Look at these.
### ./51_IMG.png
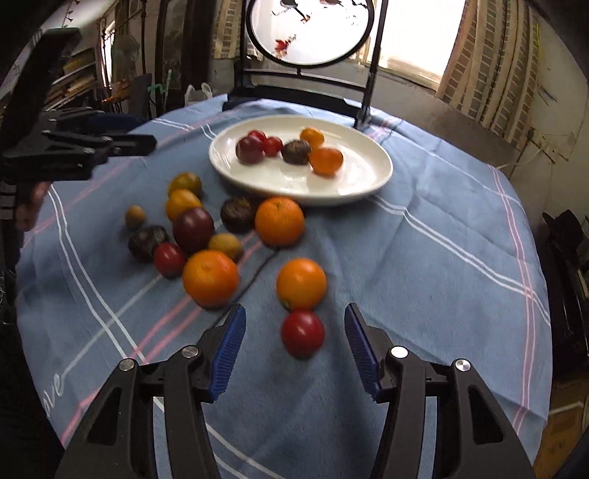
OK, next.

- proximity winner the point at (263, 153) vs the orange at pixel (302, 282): The orange at pixel (302, 282).
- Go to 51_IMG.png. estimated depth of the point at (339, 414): 121 millimetres.
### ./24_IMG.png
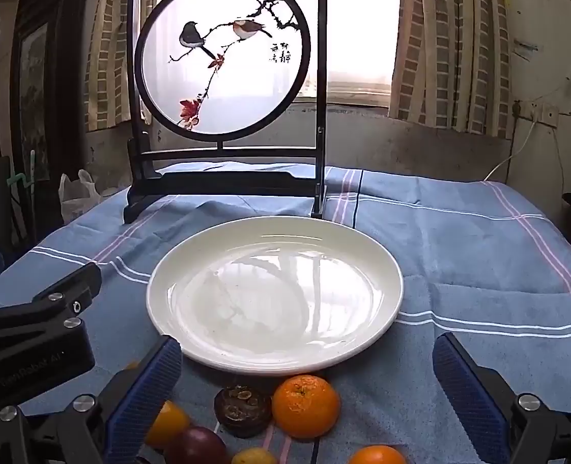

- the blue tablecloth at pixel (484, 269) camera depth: 349 millimetres.
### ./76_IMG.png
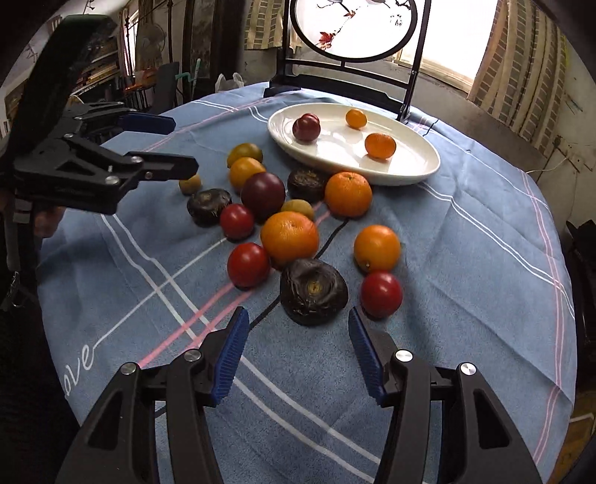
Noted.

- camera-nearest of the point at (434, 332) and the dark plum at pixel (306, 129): The point at (434, 332).
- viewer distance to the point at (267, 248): 161 millimetres.
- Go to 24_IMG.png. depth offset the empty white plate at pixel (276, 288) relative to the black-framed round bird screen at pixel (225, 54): -113 millimetres.
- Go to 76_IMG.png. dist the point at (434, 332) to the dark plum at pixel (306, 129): 278 millimetres.
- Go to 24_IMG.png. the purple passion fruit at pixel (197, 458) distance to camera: 139 millimetres.
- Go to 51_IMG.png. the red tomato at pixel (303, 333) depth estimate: 137 millimetres.
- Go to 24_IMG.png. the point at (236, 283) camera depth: 338 millimetres.
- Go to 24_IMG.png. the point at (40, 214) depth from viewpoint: 1365 millimetres.
